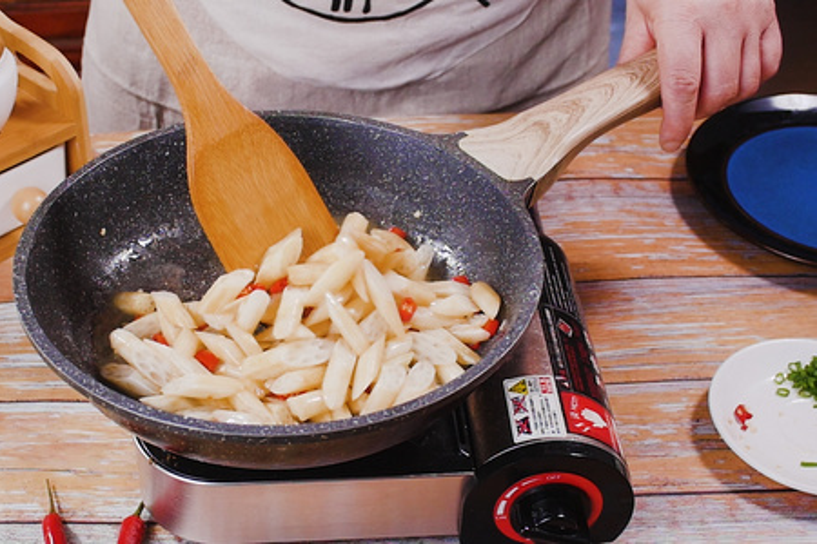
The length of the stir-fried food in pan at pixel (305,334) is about 225mm.
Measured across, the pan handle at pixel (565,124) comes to 36mm.
